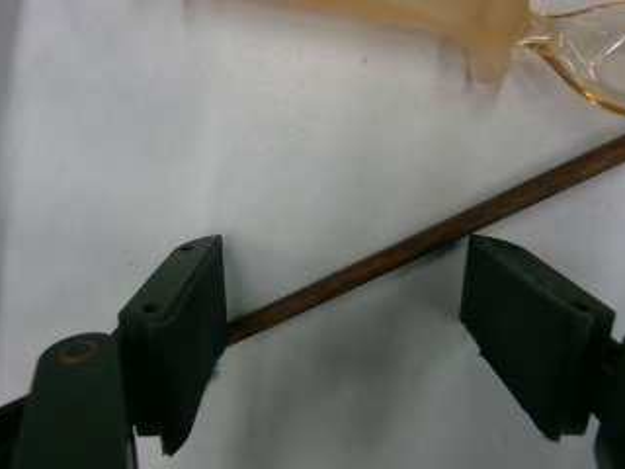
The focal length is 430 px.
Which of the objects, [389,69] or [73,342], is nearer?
[73,342]

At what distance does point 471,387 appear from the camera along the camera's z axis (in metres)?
0.108

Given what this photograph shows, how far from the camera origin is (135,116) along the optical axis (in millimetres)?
103

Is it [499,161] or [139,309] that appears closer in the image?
[139,309]

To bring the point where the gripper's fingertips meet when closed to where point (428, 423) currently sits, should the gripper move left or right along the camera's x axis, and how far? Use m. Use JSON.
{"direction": "right", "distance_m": 0.020}

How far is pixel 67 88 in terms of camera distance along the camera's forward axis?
10.2cm

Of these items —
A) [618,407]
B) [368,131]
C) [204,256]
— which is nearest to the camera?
[618,407]

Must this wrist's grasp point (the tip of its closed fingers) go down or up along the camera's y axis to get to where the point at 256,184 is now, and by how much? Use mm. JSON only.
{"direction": "up", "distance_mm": 20}

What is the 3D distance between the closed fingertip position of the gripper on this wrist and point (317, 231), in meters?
0.015

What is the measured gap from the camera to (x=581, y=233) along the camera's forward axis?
0.343 ft

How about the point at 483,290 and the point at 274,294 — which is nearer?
the point at 483,290

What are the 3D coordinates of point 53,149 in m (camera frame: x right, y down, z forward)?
(-0.064, -0.021, 0.103)

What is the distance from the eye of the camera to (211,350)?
83 millimetres

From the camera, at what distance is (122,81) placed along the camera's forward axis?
0.102 meters

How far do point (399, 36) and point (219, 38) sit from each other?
43 millimetres

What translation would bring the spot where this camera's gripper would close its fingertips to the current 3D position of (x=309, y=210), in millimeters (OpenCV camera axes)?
(-10, -14, -9)

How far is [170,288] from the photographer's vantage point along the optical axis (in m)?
0.071

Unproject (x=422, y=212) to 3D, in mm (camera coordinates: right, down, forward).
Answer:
(27, -6, 104)

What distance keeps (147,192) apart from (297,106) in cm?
4.2

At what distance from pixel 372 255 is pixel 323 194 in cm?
1.9

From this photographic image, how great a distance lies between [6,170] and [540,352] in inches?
4.85

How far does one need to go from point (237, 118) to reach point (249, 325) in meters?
0.051

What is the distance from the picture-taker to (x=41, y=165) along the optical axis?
0.104 m

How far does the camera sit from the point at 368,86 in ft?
0.334

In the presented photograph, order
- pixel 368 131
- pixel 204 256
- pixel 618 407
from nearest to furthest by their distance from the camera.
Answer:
pixel 618 407 → pixel 204 256 → pixel 368 131

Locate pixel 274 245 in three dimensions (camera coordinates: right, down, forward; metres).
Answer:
(-0.009, 0.003, 0.105)
